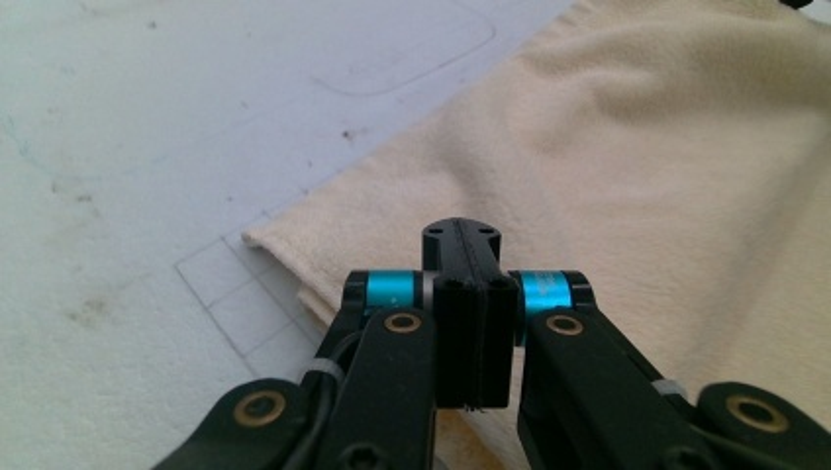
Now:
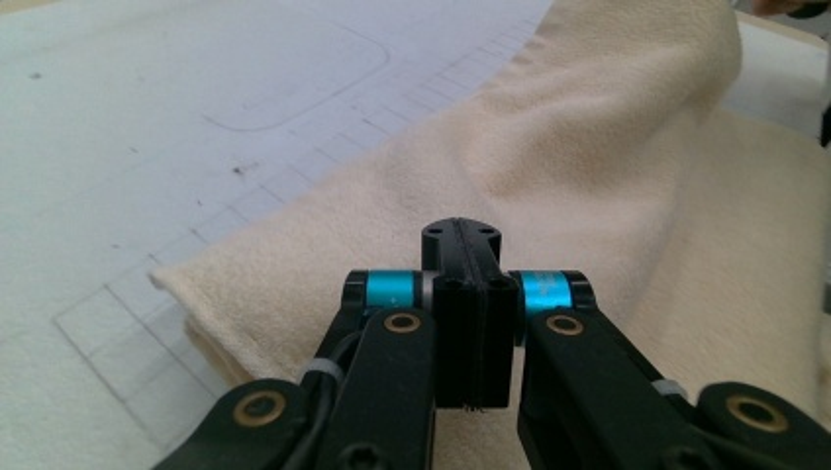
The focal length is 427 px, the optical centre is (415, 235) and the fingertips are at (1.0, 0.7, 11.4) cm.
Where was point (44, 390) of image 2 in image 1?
[168, 334]
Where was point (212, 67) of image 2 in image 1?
[319, 29]
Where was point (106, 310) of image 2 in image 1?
[223, 262]
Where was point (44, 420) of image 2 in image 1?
[170, 364]
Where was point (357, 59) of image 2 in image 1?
[463, 32]
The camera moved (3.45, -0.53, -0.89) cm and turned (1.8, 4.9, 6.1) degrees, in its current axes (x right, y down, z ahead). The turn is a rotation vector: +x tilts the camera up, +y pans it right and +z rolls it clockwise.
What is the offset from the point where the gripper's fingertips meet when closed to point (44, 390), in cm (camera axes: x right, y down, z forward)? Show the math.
Match in image 1: (168, 334)
Lens distortion: small
With the camera's turn undone = (168, 334) rotated by (-1.8, -4.9, -6.1) degrees = (128, 384)
Disparity in x = 128 - 44 = 84 px
Pixels from centre = 128 - 415 = -287 px
Depth = (focal length · move right - pixels from centre · move ahead) / disparity = (427 · 3.45 - (-287) · (-0.89)) / 84 = (1473.15 - 255.43) / 84 = 1217.72 / 84 = 14.5 cm
Right of the camera ≈ -12.8 cm
Down from the camera ≈ 5.3 cm
Offset = (right, down, depth) - fingertips = (-12.8, 5.3, 14.5) - (1.0, 0.7, 11.4) = (-13.8, 4.6, 3.1) cm
Between the fingers? no
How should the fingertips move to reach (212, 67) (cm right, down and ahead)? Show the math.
Match in image 1: (319, 29)
Lens distortion: small
With the camera's turn undone = (319, 29) rotated by (-1.8, -4.9, -6.1) degrees = (260, 54)
Disparity in x = 260 - 212 = 48 px
Pixels from centre = 260 - 415 = -155 px
Depth = (focal length · move right - pixels from centre · move ahead) / disparity = (427 · 3.45 - (-155) · (-0.89)) / 48 = (1473.15 - 137.95) / 48 = 1335.2 / 48 = 27.8 cm
Right of the camera ≈ -13.3 cm
Down from the camera ≈ -11.0 cm
Offset = (right, down, depth) - fingertips = (-13.3, -11.0, 27.8) - (1.0, 0.7, 11.4) = (-14.3, -11.7, 16.4) cm
Between the fingers? no
